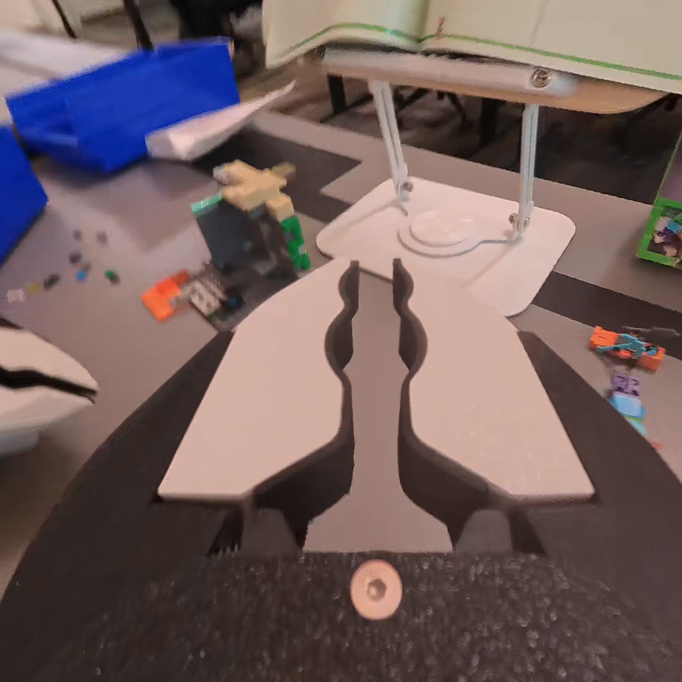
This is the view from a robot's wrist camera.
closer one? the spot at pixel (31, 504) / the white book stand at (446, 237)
For the spot at pixel (31, 504) versus the white book stand at (446, 237), closer to the camera is the spot at pixel (31, 504).

